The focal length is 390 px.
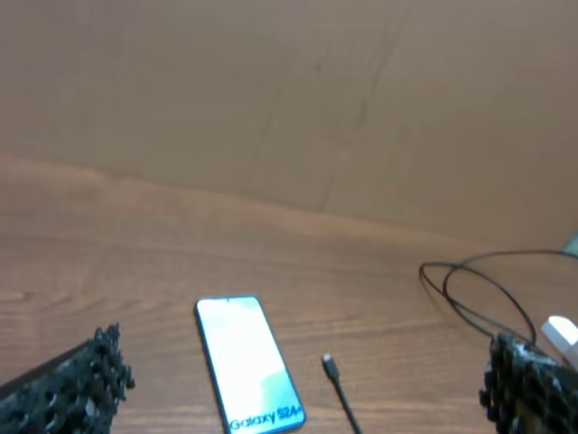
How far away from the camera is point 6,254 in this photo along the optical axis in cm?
41.3

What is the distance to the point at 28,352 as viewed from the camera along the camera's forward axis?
0.338 metres

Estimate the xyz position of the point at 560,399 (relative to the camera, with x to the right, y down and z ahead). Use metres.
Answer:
(0.051, 0.034, 0.070)

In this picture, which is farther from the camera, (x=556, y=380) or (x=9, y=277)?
(x=9, y=277)

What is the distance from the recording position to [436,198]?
0.762 meters

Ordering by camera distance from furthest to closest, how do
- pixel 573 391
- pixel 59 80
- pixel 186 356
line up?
pixel 59 80, pixel 186 356, pixel 573 391

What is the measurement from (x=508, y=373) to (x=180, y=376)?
0.332m

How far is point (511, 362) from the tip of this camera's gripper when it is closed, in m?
0.048

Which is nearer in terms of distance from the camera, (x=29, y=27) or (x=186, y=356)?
(x=186, y=356)

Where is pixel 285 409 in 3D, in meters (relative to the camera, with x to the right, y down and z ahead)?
(-0.002, 0.177, 0.359)

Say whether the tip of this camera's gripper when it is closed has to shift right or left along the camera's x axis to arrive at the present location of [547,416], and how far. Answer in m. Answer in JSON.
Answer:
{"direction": "right", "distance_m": 0.048}

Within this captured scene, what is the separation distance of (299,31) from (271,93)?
9.4 cm

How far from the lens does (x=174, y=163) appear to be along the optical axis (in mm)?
615

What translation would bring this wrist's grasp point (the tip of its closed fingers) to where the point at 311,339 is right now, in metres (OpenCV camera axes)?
(0.022, 0.108, 0.357)

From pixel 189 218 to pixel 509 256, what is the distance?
684 millimetres

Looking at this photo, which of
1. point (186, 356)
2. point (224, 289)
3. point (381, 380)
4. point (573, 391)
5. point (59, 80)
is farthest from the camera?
point (59, 80)

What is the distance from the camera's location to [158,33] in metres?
0.516

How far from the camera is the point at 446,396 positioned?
444 millimetres

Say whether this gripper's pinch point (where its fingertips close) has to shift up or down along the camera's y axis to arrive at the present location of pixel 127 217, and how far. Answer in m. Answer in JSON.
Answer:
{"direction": "up", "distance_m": 0.033}

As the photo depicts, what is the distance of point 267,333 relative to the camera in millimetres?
428

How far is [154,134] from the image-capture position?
0.586 metres

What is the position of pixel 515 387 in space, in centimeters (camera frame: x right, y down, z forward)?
(5.1, 3.8, 8.5)

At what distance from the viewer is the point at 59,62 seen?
0.511m

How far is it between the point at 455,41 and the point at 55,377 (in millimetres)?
680

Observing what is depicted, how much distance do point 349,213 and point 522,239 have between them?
46.0cm

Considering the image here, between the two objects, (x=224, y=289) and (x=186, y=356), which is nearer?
(x=186, y=356)

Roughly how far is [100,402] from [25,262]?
0.394 meters
